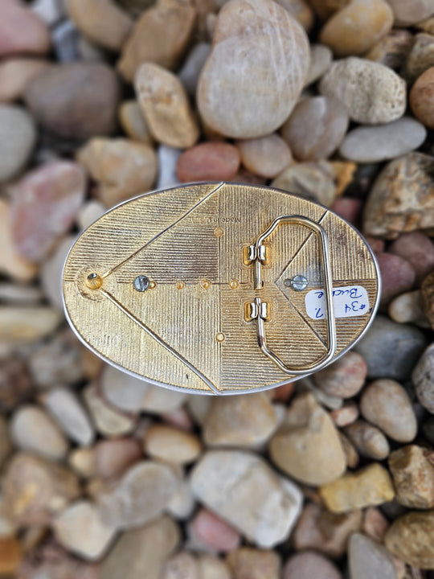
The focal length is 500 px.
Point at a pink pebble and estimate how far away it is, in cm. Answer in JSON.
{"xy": [46, 207], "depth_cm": 19.3}
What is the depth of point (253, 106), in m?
0.157
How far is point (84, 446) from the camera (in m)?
0.200
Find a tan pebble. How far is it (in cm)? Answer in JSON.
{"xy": [308, 444], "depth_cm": 16.7}
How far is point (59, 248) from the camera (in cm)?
19.9
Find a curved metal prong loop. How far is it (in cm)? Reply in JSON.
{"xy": [327, 293], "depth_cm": 14.5}
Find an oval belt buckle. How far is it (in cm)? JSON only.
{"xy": [219, 289], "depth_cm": 15.1}
